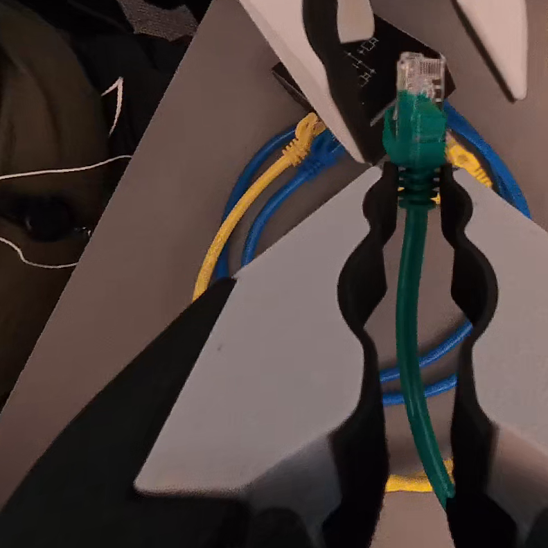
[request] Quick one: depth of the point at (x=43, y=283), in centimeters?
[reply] 46.2 centimeters.
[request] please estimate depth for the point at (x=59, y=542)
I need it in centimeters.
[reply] 7.1 centimeters.
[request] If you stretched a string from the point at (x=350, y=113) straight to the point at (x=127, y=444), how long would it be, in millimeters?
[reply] 104 millimeters.
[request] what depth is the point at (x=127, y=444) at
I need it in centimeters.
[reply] 7.9 centimeters.
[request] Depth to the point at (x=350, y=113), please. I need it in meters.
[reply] 0.151 meters.
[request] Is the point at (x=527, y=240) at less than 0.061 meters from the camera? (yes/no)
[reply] No.
